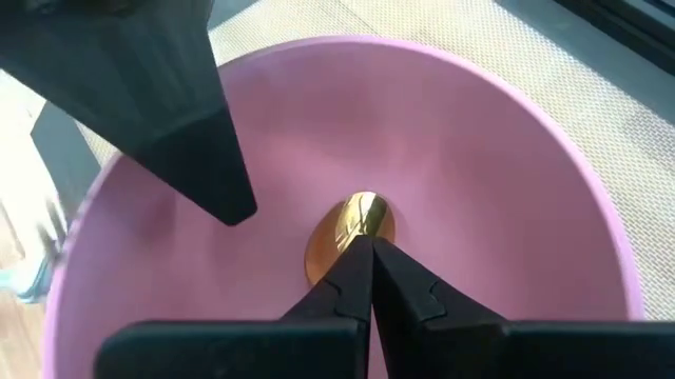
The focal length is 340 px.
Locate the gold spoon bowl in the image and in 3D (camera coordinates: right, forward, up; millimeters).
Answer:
(359, 215), at (9, 153, -11)

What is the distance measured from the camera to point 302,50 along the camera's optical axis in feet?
0.377

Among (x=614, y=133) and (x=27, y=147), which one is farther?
(x=27, y=147)

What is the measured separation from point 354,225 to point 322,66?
0.067m

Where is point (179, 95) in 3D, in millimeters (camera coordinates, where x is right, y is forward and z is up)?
(-37, 79, 22)

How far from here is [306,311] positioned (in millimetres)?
62

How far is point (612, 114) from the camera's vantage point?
179 millimetres

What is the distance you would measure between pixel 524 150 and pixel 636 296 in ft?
0.161

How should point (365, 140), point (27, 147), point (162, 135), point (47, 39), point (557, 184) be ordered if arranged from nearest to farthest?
point (47, 39) → point (162, 135) → point (557, 184) → point (365, 140) → point (27, 147)

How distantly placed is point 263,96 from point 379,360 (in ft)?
0.360

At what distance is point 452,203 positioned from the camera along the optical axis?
0.144 meters

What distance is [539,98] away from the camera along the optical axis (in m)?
0.185

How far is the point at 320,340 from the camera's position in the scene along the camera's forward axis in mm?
36

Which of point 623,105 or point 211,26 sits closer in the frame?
point 623,105

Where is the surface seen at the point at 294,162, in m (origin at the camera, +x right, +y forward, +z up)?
(-0.019, 0.149, 0.013)

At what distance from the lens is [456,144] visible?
0.431ft

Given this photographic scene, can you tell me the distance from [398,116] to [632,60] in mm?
156

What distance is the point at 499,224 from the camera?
0.129 meters
